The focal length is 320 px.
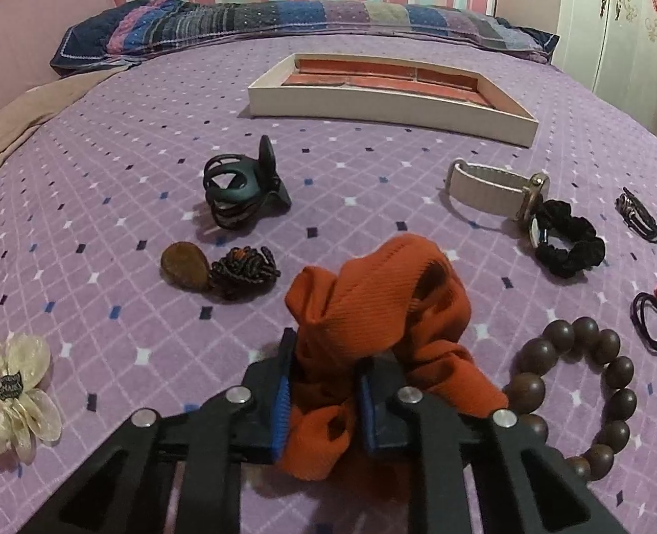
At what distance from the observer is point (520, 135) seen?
11.19 inches

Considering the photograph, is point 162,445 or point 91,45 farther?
point 91,45

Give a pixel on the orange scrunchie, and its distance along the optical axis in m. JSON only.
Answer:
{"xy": [373, 322], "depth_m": 0.090}

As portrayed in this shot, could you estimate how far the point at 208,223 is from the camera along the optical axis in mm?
186

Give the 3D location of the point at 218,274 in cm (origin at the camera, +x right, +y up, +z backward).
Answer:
(-5.2, -0.4, -14.2)

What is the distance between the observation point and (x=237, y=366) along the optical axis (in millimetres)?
126

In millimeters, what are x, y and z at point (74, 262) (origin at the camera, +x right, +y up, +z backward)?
(-167, 1, -158)

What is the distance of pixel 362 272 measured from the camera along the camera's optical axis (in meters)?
0.095

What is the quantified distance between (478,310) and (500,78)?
0.698m

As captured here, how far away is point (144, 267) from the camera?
0.522 ft

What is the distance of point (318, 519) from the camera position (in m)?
0.090

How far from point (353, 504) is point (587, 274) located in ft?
0.649

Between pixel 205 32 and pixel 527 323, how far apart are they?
1.213m

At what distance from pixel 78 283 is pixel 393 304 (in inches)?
7.08

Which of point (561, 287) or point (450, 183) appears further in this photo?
point (450, 183)

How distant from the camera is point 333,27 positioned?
34.35 inches

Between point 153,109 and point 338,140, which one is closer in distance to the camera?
point 338,140

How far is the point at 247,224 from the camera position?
185mm
